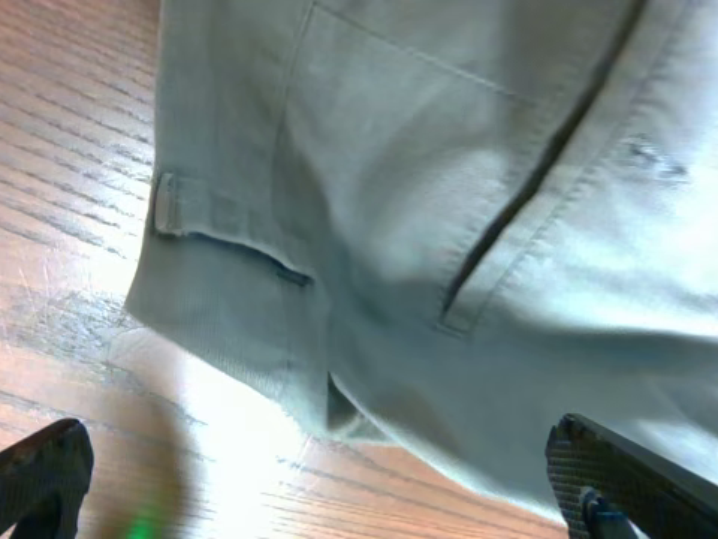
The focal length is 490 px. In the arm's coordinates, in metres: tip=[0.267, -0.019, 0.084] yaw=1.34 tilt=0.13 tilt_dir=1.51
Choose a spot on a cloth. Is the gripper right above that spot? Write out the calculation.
Cloth: at (468, 252)
Where the gripper would land: (285, 262)
Offset right in the picture ≈ 0.066 m
Offset up in the picture ≈ 0.003 m
Picture right, in the arm's axes = (cos(yaw), sin(yaw)) = (cos(1.34), sin(1.34)) = (0.229, 0.973)
Picture up, in the arm's axes = (-sin(yaw), cos(yaw)) = (-0.973, 0.229)
Move = offset right × picture right + offset up × picture up = 0.066 × (0.229, 0.973) + 0.003 × (-0.973, 0.229) = (0.012, 0.065) m
Target = tip + move = (0.267, -0.019) + (0.012, 0.065) = (0.279, 0.046) m
Length of the move = √(0.012² + 0.065²) = 0.066 m
Lined up (within 0.02 m)? 0.066 ≥ 0.02, so no
